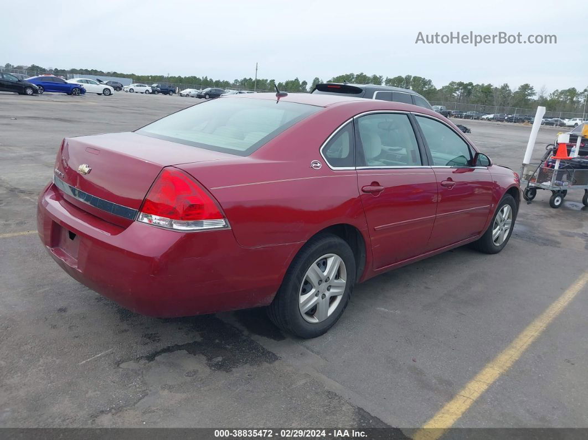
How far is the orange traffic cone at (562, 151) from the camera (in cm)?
857.8
